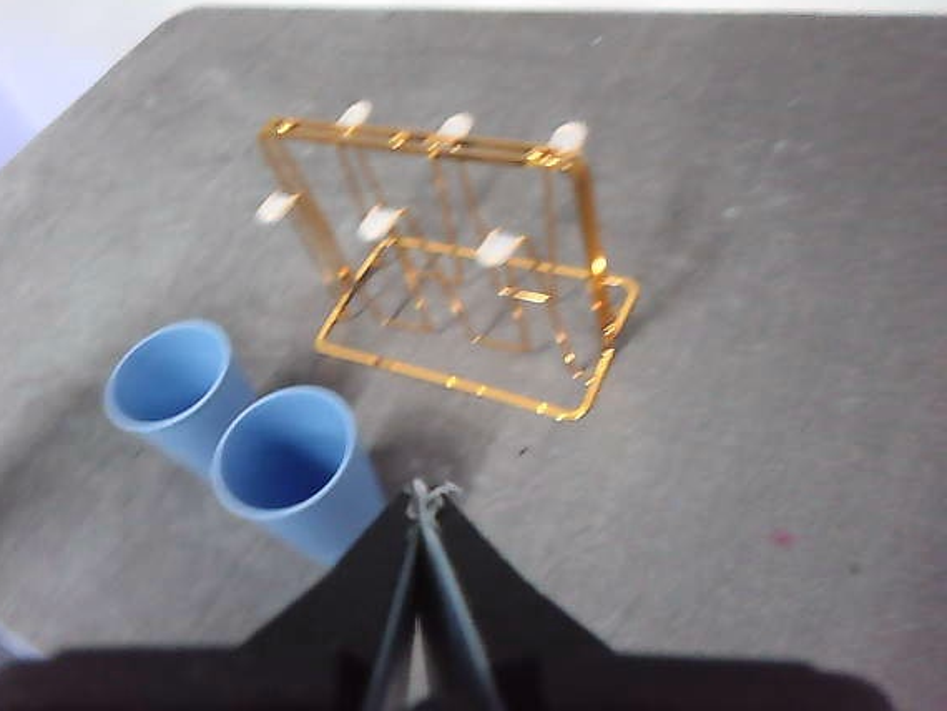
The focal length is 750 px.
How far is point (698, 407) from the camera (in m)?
0.479
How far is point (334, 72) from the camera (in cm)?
83.6
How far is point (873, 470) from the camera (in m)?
0.427
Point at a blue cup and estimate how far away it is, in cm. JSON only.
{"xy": [291, 465], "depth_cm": 47.5}
